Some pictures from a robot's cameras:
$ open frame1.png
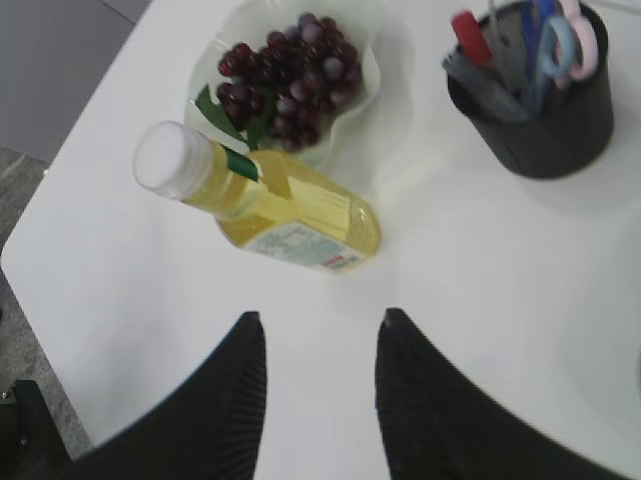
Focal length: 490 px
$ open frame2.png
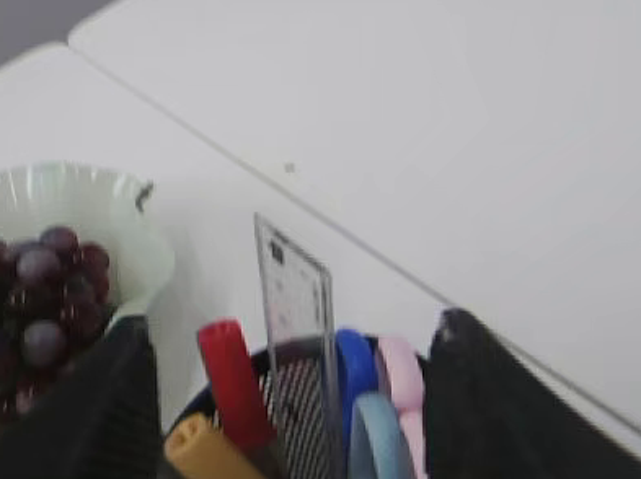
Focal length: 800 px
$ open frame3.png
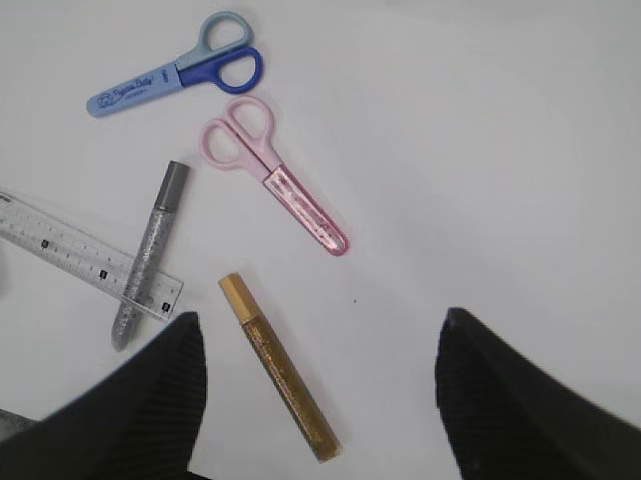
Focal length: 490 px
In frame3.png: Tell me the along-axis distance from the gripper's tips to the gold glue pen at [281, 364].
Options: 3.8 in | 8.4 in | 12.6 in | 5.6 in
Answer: 5.6 in
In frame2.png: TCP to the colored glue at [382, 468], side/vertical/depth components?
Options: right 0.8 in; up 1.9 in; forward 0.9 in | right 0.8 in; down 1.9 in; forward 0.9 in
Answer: right 0.8 in; down 1.9 in; forward 0.9 in
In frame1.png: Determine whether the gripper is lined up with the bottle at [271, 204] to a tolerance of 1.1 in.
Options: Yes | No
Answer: No
